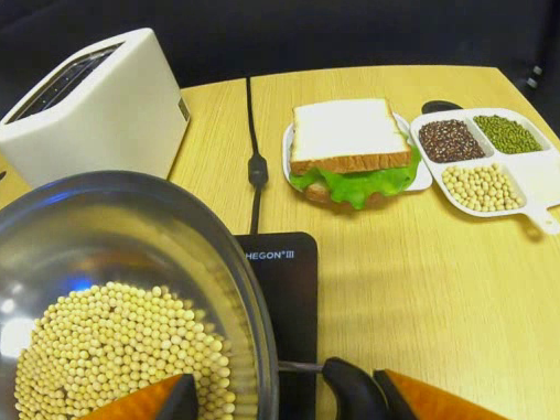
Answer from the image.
Q1. Would tapping the white toaster at (99, 120) from the left move it closer to the middle of the image?
A1. yes

Q2. Measuring how far the sandwich at (354, 159) is from the white toaster at (99, 120), with the tape's end hooked on the sandwich at (354, 159), which way does the tape run across the photo: right or left?
A2. left

